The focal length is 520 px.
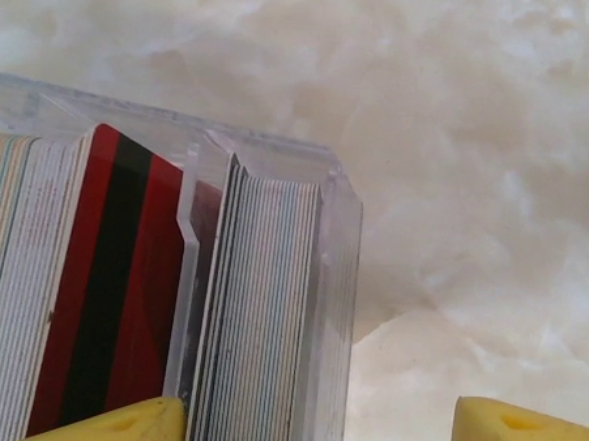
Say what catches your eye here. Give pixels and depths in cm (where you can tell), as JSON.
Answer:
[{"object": "dark red credit cards", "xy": [109, 275]}, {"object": "clear plastic slotted rack", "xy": [337, 302]}, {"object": "marbled beige desk", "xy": [526, 106], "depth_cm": 18.7}]

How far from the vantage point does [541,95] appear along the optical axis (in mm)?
188

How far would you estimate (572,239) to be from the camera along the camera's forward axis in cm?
17.9

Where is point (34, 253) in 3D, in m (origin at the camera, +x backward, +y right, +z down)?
(-0.097, -0.048, 0.006)

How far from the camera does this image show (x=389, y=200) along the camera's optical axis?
0.567 feet

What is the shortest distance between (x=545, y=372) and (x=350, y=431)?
6.9cm

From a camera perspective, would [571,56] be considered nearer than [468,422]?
No

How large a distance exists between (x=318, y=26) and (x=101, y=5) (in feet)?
0.240

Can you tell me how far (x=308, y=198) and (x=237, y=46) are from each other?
9.3 cm

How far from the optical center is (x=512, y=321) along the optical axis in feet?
0.558

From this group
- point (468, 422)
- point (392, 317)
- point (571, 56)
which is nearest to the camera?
point (468, 422)

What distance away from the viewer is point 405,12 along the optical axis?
0.616ft

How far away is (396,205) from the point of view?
0.173 metres

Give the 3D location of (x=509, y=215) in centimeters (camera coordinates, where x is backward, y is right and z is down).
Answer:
(-17.7, 7.6, -0.2)

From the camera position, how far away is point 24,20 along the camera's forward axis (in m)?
0.170

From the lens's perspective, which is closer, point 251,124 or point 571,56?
point 251,124

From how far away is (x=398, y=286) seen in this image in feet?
0.549

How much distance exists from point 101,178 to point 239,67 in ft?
0.287
